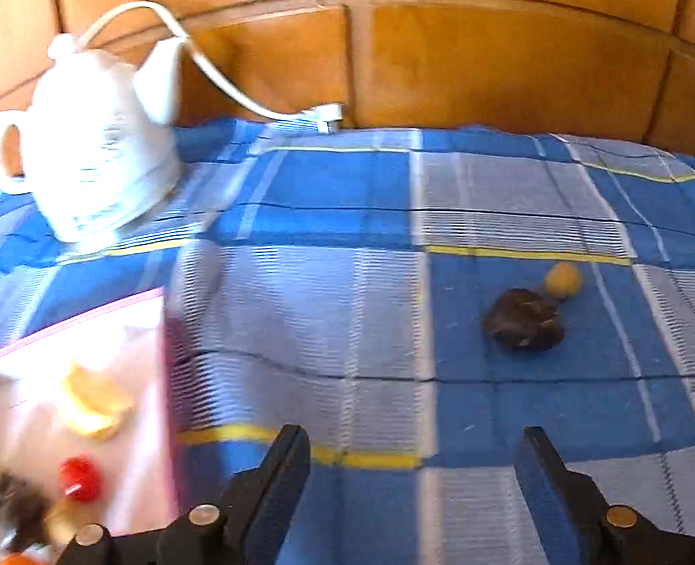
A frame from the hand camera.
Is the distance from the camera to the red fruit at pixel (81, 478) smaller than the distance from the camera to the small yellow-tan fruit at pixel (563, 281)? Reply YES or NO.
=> YES
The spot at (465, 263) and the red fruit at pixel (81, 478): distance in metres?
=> 0.27 meters
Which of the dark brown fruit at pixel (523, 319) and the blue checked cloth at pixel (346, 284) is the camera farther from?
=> the blue checked cloth
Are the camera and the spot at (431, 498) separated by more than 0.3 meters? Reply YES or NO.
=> NO
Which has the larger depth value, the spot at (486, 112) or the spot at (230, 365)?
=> the spot at (486, 112)
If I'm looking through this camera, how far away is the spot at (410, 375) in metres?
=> 0.22 meters
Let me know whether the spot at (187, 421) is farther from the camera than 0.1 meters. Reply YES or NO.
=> YES
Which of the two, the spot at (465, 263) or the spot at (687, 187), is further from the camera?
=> the spot at (687, 187)
